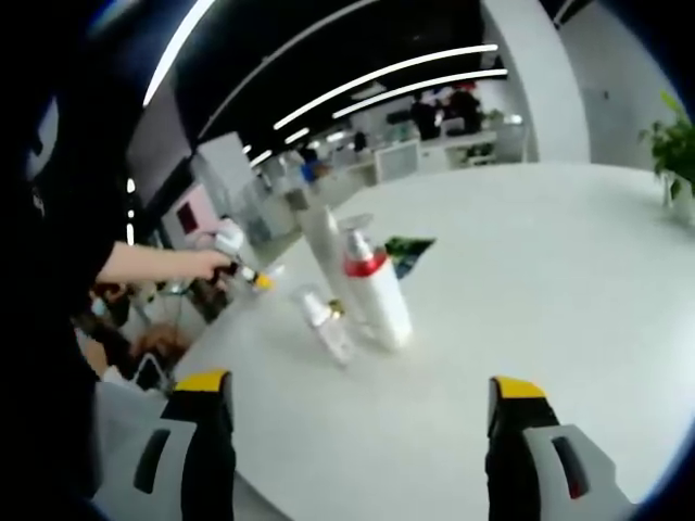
distance from camera to the spot at [476, 199] - 56.3 cm
camera-to-spot at [279, 383] distance - 28.7 cm
distance the spot at [202, 265] to the spot at [279, 383] - 30.9 cm
the spot at [457, 201]-the spot at [345, 329] closer to camera - the spot at [345, 329]
measured depth of the spot at [202, 265] - 41.0 cm
closer: the spot at [464, 296] or the spot at [369, 292] - the spot at [369, 292]
